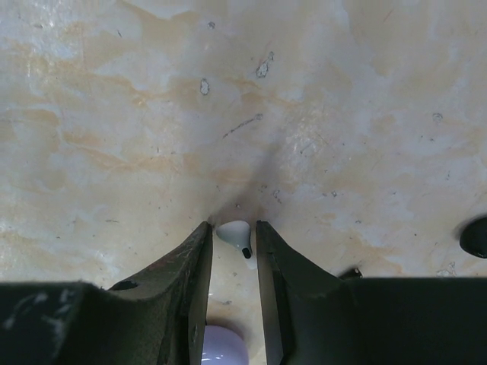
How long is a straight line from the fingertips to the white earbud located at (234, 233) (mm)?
It's 5 mm.
